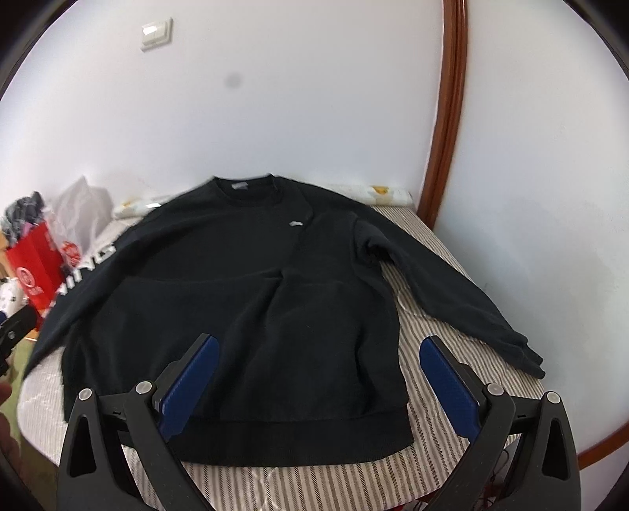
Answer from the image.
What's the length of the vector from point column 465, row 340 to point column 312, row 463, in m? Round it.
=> Somewhere around 0.30 meters.
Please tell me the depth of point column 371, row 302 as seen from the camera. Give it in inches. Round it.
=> Somewhere near 13 inches.
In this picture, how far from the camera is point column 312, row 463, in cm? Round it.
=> About 18 centimeters.
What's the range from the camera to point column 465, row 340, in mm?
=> It's 332 millimeters away.
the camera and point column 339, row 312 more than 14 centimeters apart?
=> Yes.
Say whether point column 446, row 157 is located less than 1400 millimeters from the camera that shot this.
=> Yes.
